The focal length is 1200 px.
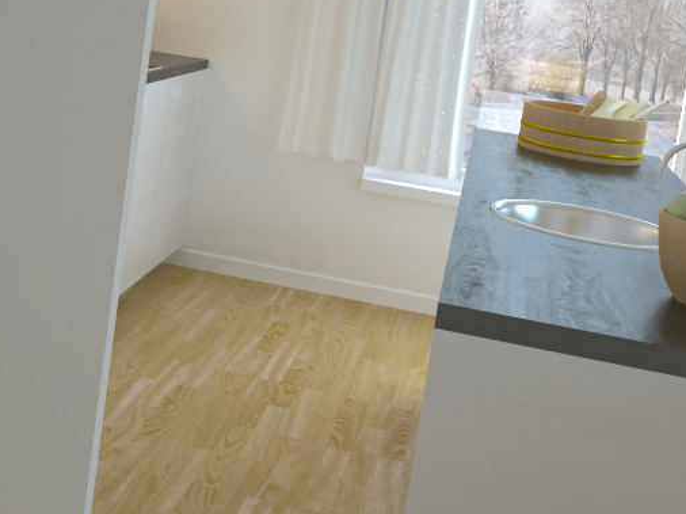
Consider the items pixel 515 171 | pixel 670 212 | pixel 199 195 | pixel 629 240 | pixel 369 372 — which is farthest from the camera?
pixel 199 195

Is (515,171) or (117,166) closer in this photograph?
(117,166)

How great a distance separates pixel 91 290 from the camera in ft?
3.11

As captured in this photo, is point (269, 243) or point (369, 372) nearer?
point (369, 372)

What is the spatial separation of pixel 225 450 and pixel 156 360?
0.73 m

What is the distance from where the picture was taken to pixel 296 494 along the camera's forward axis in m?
3.39

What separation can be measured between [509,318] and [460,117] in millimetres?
3378

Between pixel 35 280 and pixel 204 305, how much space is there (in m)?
4.00

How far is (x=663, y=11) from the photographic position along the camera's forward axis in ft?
16.6

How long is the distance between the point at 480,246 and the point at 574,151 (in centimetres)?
153

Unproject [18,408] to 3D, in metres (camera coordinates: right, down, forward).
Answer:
(-0.26, 0.12, 0.98)

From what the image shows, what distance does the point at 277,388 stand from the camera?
13.6ft

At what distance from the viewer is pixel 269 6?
5.18 metres

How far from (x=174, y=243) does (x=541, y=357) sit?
360 centimetres

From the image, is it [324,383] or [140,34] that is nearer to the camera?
[140,34]

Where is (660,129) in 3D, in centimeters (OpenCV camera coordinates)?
(132, -54, 518)

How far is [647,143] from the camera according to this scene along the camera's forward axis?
5.20m

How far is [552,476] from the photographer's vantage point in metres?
1.87

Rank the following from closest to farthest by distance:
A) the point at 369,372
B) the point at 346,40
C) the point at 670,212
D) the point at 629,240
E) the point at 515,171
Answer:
the point at 670,212 < the point at 629,240 < the point at 515,171 < the point at 369,372 < the point at 346,40

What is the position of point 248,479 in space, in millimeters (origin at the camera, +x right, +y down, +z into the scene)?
(-265, 607, 3427)

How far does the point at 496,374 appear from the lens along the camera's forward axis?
72.7 inches

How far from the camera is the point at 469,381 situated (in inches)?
73.0

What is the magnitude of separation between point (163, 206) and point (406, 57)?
1.19m
